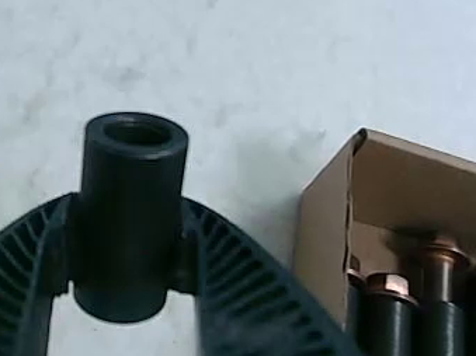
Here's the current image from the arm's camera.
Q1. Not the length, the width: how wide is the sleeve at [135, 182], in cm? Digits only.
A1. 2.2

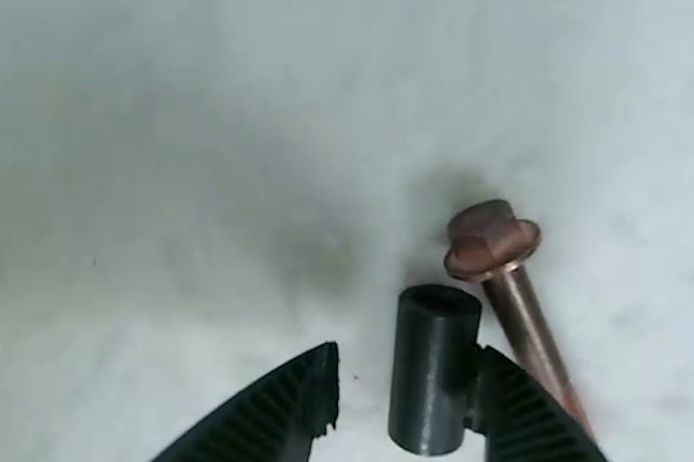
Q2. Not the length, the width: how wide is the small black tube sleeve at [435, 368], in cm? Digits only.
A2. 1.8

